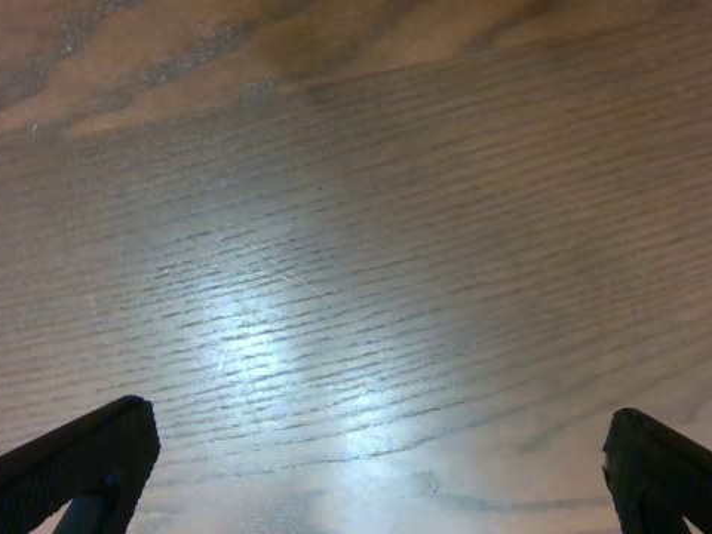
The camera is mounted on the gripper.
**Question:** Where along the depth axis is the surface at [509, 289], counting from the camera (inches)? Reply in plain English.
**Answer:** The surface at [509, 289] lies at roughly 7.6 in from the camera.

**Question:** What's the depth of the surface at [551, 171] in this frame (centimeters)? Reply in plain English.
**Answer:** From where the picture was taken, the surface at [551, 171] is about 17.5 cm away.

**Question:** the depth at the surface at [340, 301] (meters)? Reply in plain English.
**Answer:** The surface at [340, 301] lies at roughly 0.197 m from the camera.

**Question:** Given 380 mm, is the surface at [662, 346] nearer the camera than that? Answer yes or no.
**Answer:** Yes

